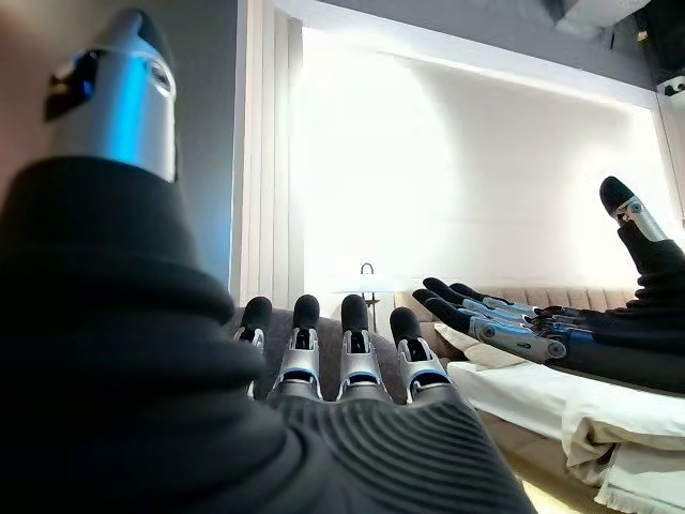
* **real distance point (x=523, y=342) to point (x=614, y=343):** 1.7 inches
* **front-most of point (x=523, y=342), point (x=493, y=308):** point (x=523, y=342)
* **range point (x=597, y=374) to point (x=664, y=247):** 3.2 inches
